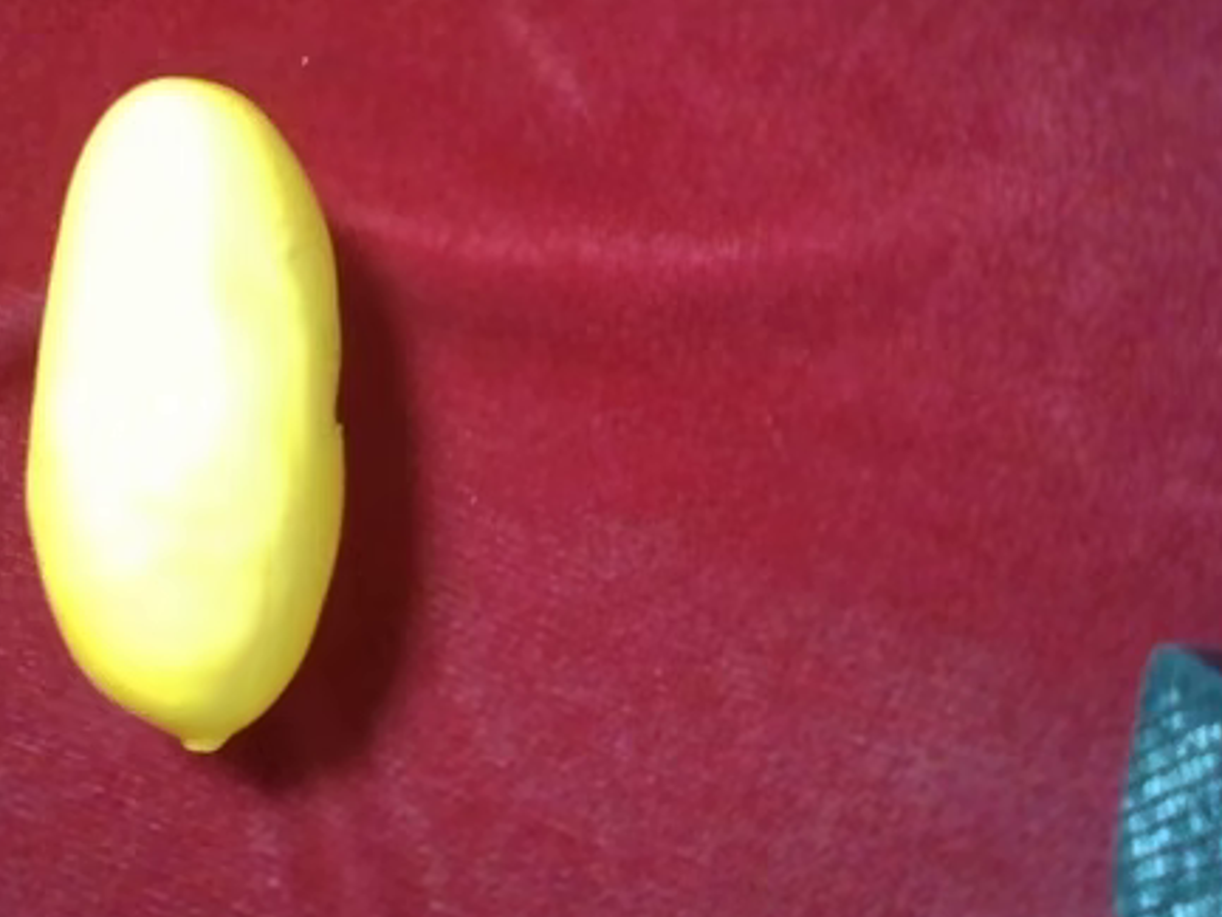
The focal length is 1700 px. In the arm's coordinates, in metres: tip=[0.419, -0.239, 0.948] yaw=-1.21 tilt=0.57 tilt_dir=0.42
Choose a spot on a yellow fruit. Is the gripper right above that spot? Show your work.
Yellow fruit: at (184, 478)
Where the gripper would land: (464, 710)
Offset right in the image ≈ -0.047 m
Offset up in the image ≈ 0.040 m
Image right, in the arm's axes = (cos(yaw), sin(yaw)) = (cos(-1.21), sin(-1.21)) = (0.353, -0.936)
Image up, in the arm's axes = (-sin(yaw), cos(yaw)) = (0.936, 0.353)
Move = offset right × image right + offset up × image up = -0.047 × (0.353, -0.936) + 0.040 × (0.936, 0.353) = (0.021, 0.058) m
New position = tip + move = (0.419, -0.239) + (0.021, 0.058) = (0.440, -0.181) m
Distance to move = √(0.021² + 0.058²) = 0.062 m
Lined up (within 0.02 m)? 0.062 ≥ 0.02, so no
